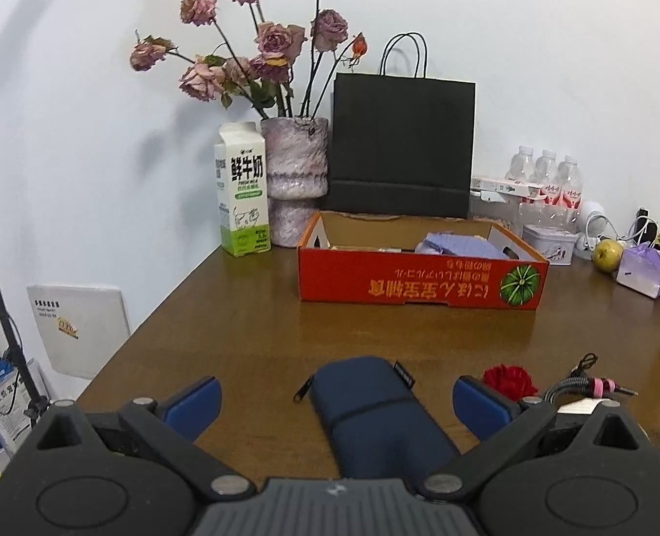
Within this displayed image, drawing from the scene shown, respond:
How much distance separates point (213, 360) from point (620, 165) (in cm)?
97.5

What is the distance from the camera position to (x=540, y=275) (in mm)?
421

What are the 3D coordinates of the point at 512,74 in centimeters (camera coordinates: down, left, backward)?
(-42.8, -38.9, -63.7)

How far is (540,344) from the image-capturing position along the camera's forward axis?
361 millimetres

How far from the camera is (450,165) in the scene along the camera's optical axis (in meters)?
0.608

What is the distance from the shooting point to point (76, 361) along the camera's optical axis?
949 millimetres

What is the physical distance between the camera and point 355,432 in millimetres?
217

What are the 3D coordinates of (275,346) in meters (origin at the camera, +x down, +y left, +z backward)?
(0.080, 0.056, -0.363)

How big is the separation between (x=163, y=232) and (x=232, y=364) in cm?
58.9

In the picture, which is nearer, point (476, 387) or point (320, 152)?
point (476, 387)

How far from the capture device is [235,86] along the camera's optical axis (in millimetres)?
546

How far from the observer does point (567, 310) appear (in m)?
0.443

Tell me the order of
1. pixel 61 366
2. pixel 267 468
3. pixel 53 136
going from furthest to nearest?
pixel 61 366, pixel 53 136, pixel 267 468

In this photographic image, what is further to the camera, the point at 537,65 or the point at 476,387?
the point at 537,65

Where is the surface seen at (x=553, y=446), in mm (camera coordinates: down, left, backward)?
(47, -60, -75)

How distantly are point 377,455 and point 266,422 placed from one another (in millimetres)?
99

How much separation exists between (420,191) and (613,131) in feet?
1.875

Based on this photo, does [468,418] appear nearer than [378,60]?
Yes

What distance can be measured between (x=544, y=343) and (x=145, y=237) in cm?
84.7

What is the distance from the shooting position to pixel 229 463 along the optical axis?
0.717 feet

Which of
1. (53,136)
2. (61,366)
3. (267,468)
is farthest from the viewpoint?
(61,366)

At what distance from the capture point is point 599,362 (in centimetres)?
31.8

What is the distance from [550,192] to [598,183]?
0.620 ft
